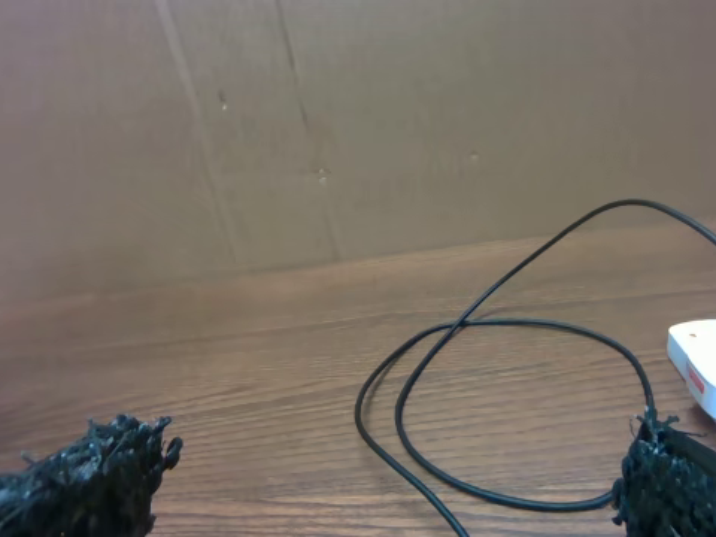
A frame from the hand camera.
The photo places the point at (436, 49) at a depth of 0.540 m.
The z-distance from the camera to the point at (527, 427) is 0.331 m.
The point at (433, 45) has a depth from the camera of 0.538 m.
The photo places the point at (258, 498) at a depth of 0.334 m.
